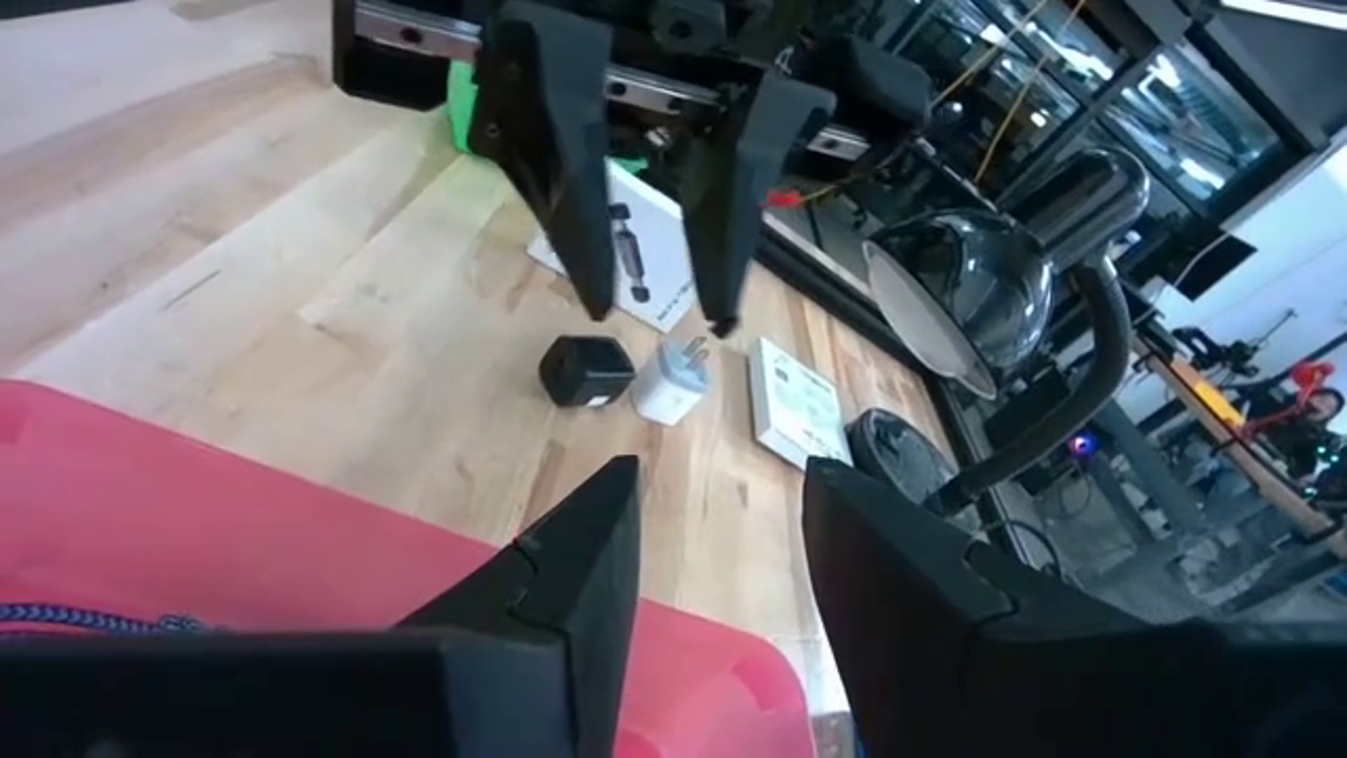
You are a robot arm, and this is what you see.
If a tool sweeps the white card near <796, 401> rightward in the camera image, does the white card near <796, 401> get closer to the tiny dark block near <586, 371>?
No
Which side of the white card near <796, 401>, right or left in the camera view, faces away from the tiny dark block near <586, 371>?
Right
